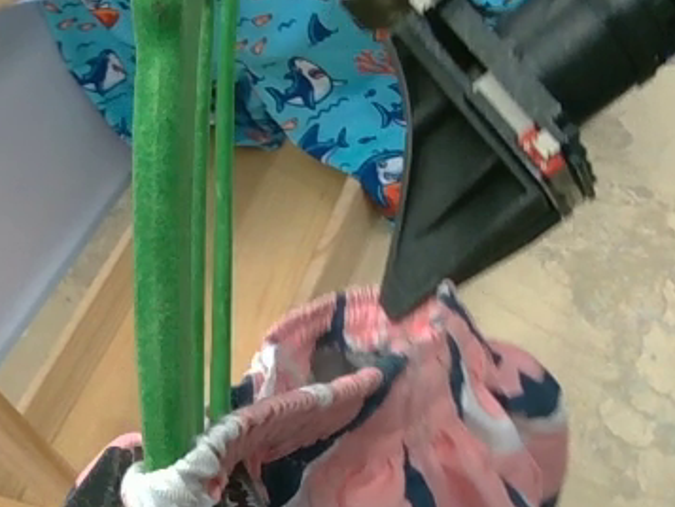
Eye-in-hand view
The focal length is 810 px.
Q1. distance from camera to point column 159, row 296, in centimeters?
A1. 9.8

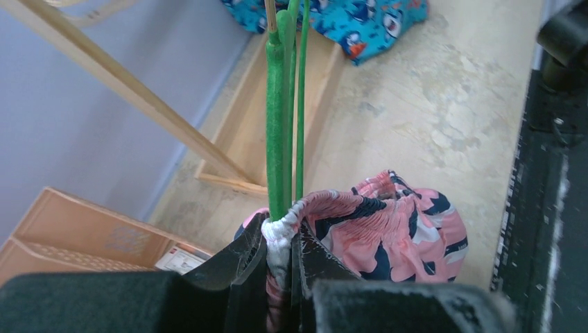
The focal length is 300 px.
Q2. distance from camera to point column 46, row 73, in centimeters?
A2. 52.5

